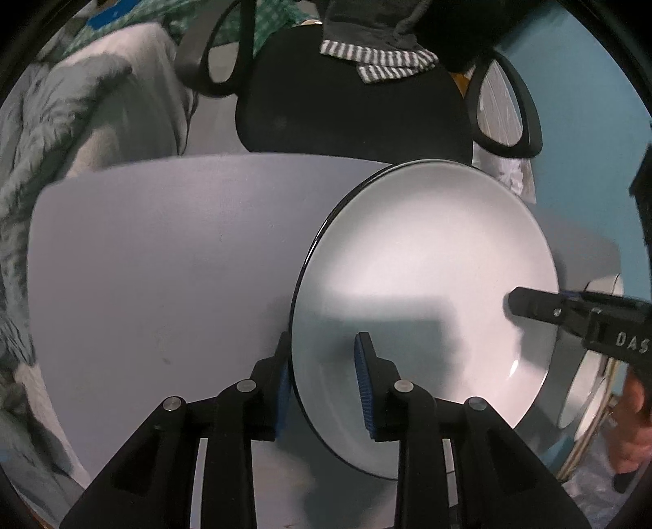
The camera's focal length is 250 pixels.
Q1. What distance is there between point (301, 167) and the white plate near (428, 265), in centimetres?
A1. Close to 9.5 cm.

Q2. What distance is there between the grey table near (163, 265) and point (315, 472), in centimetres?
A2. Close to 19.0 cm.

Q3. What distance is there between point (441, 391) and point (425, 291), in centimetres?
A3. Close to 6.5 cm.

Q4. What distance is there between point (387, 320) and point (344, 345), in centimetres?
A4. Close to 2.6 cm.

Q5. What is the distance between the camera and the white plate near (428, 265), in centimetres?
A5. 12.7 cm.

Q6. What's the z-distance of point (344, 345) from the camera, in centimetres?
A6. I'd estimate 11.6 cm.

